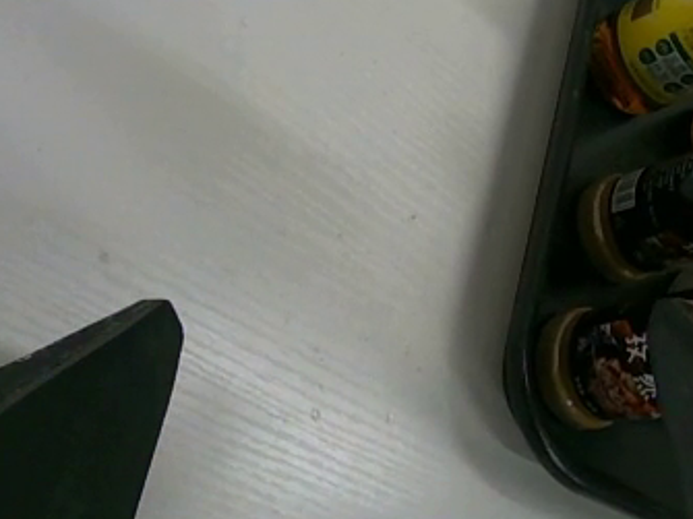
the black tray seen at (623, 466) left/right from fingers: Right by 7.0 centimetres.
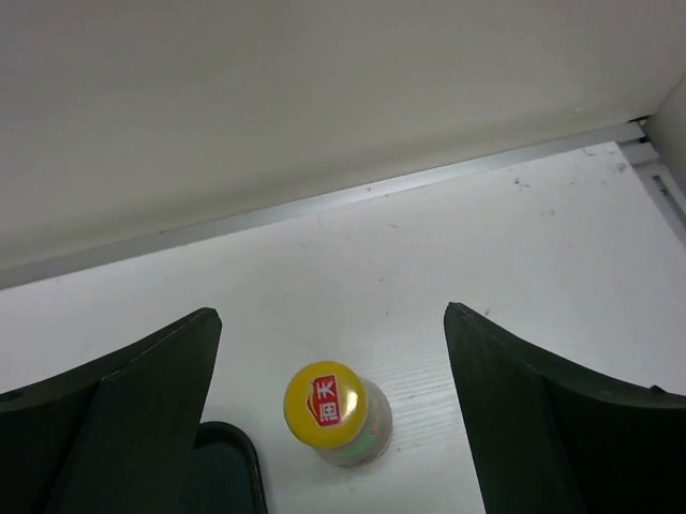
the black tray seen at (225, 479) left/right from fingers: Left by 8.8 centimetres.
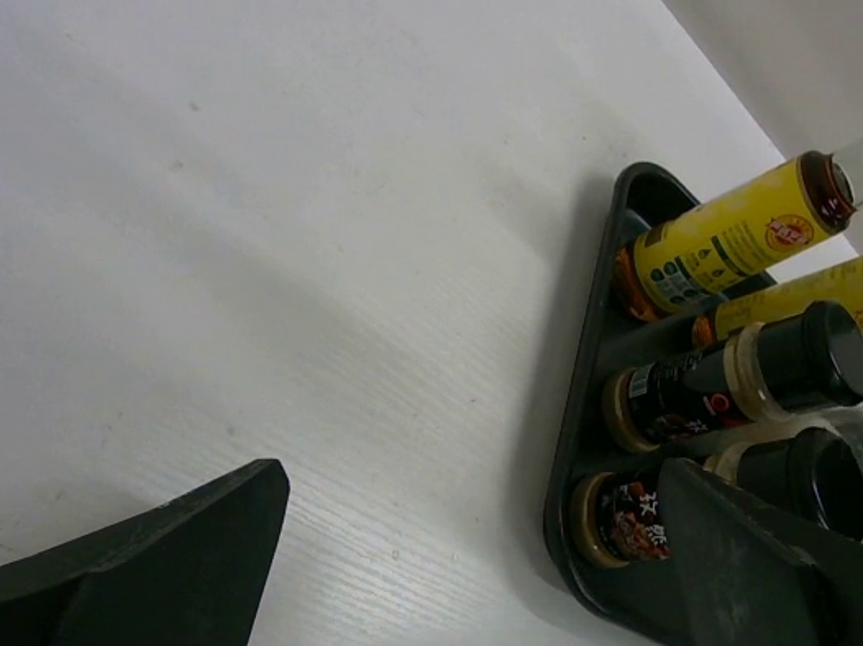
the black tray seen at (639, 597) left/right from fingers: Right by 7.1 centimetres.
